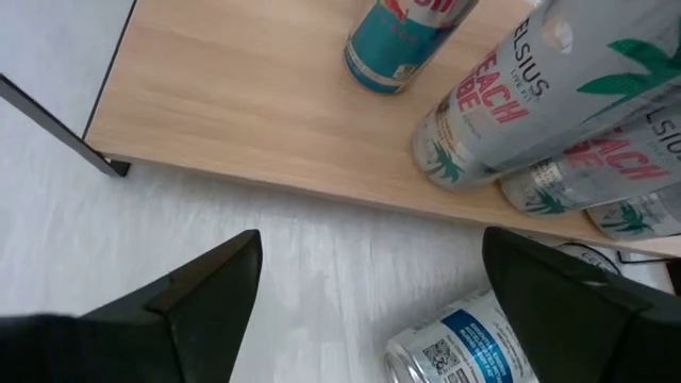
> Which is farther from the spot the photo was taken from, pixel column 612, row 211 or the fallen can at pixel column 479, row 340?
Pixel column 612, row 211 is the more distant one.
